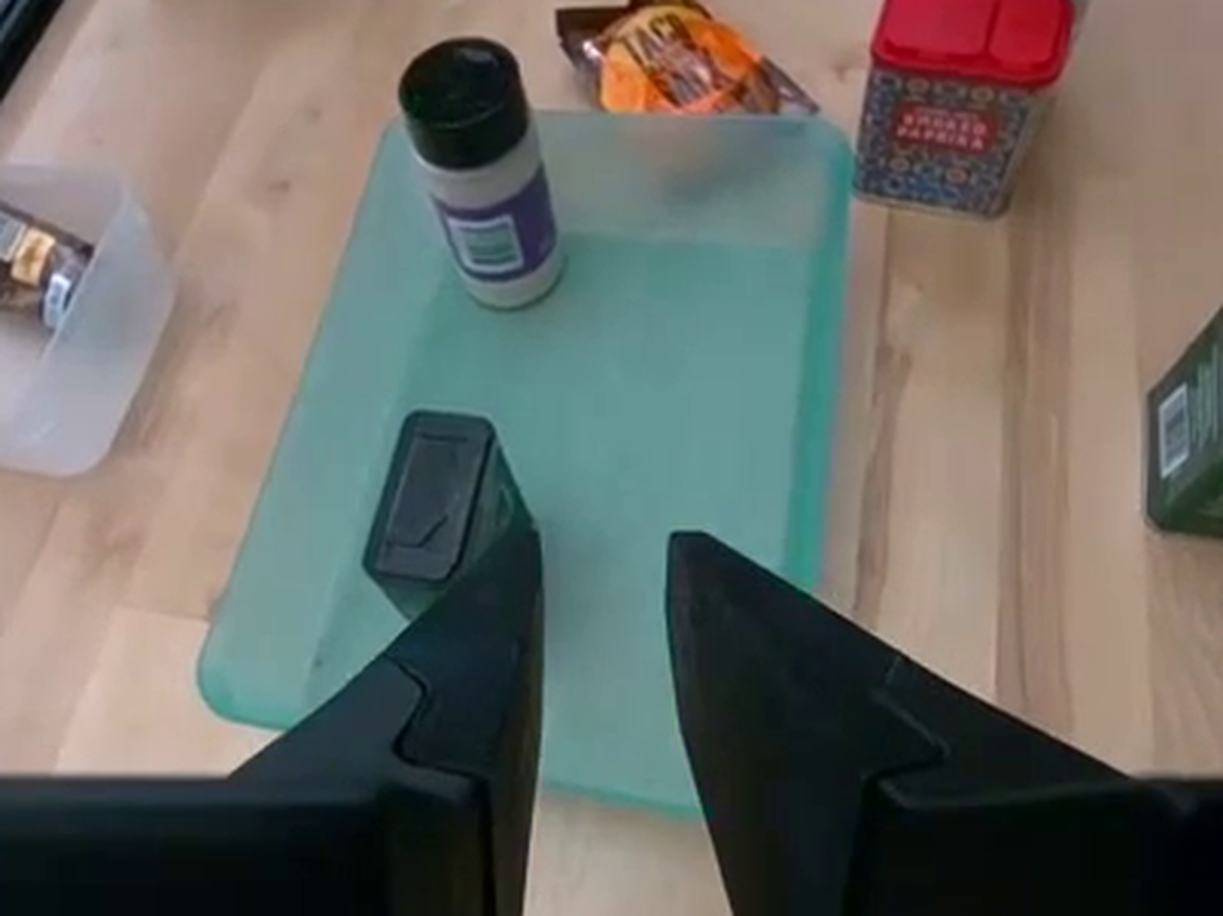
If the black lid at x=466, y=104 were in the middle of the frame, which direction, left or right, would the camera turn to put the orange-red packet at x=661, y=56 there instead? Right
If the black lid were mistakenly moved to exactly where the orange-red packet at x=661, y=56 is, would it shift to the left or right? Right
